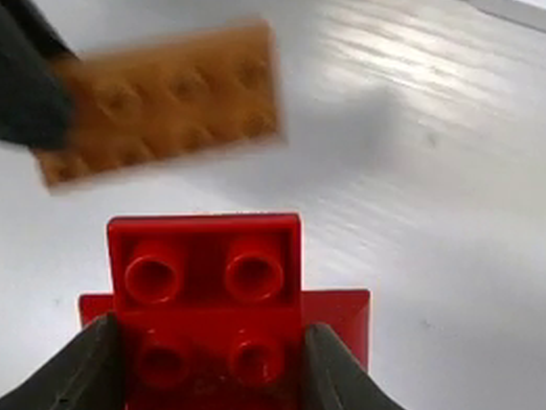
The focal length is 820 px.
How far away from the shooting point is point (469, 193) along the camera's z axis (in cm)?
27.5

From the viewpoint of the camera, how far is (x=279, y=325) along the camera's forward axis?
0.136 metres

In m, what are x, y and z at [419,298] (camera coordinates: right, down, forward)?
(0.050, 0.032, 0.282)

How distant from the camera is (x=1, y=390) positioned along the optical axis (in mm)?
343

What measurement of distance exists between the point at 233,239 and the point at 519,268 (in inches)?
6.49

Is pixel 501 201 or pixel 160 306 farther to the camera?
pixel 501 201

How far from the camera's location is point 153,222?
0.435 feet

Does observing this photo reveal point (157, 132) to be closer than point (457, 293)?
Yes

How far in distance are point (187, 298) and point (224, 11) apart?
18.3 cm

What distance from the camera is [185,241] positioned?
0.434 ft

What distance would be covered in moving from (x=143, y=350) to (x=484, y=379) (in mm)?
174

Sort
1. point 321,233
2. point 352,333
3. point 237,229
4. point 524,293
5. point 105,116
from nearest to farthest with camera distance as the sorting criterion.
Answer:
point 237,229 < point 352,333 < point 105,116 < point 524,293 < point 321,233

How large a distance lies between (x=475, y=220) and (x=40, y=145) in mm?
148

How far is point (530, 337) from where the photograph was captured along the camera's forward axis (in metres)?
0.271

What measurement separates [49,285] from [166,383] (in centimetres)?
20.8

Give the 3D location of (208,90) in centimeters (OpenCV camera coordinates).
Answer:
(-1.6, -2.8, 20.1)

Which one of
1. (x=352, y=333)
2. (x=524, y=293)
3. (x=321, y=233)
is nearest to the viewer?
(x=352, y=333)

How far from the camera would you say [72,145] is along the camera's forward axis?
0.199 metres

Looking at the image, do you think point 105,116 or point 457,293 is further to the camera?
point 457,293

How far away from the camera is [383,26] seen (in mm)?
280

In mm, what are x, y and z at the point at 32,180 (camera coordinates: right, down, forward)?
(-97, -10, 330)

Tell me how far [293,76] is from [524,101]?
0.078m

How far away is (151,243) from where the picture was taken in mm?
132
